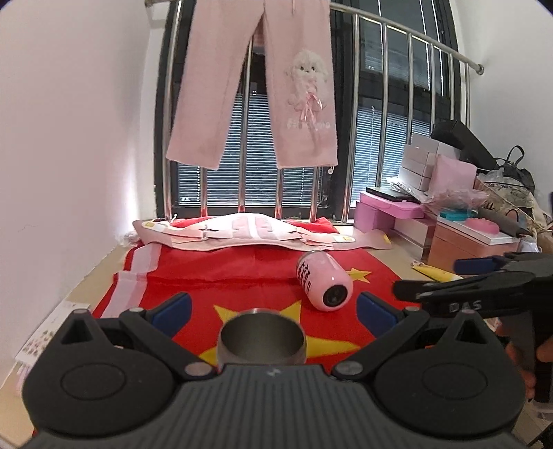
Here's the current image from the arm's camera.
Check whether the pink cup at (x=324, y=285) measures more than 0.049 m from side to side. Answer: Yes
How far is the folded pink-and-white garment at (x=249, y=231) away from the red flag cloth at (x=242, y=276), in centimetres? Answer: 24.1 cm
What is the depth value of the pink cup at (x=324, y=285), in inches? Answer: 16.3 in
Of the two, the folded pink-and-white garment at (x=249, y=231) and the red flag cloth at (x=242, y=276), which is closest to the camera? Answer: The red flag cloth
